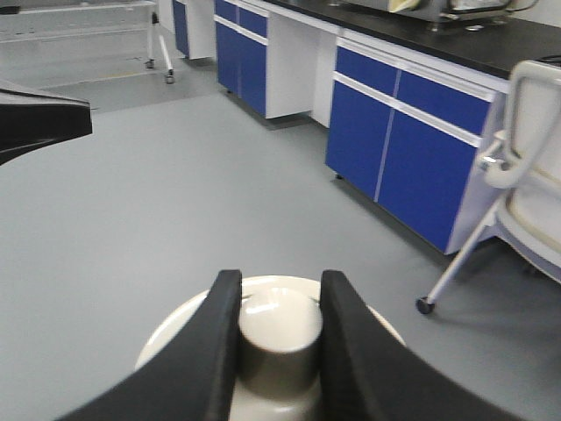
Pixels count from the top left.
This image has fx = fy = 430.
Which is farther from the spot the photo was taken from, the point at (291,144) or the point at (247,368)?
the point at (291,144)
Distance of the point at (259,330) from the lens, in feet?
0.3 ft
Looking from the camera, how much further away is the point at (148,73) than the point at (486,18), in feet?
6.5 ft
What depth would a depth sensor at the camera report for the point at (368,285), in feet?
5.2 ft
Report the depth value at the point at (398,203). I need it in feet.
5.6 ft
